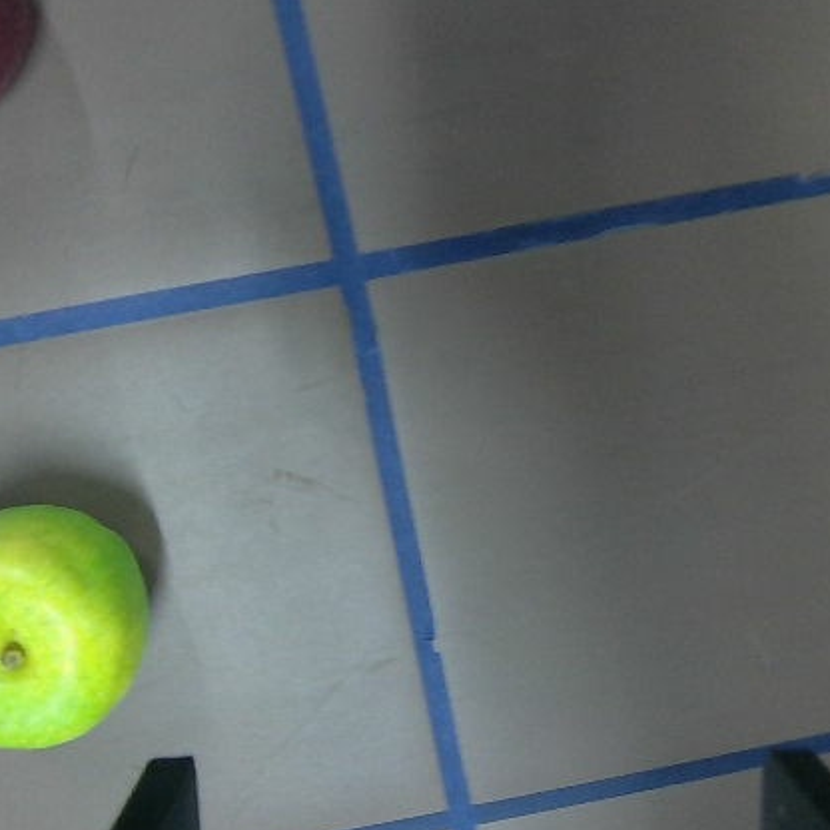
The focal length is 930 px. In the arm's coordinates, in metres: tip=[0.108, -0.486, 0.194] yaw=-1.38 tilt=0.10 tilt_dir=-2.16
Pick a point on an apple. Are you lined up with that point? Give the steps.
Apple: at (26, 607)
Going straight down, the gripper lands at: (399, 490)
Error right in the image ≈ -0.125 m
Error up in the image ≈ -0.018 m
Image right, in the arm's axes = (cos(yaw), sin(yaw)) = (cos(-1.38), sin(-1.38)) = (0.190, -0.982)
Image up, in the arm's axes = (-sin(yaw), cos(yaw)) = (0.982, 0.190)
Move = error right × image right + error up × image up = -0.125 × (0.190, -0.982) + (-0.018) × (0.982, 0.190) = (-0.041, 0.119) m
New position = tip + move = (0.108, -0.486) + (-0.041, 0.119) = (0.067, -0.367) m
Distance to move = √((-0.041)² + 0.119²) = 0.126 m
Lined up (within 0.02 m)? 0.126 ≥ 0.02, so no
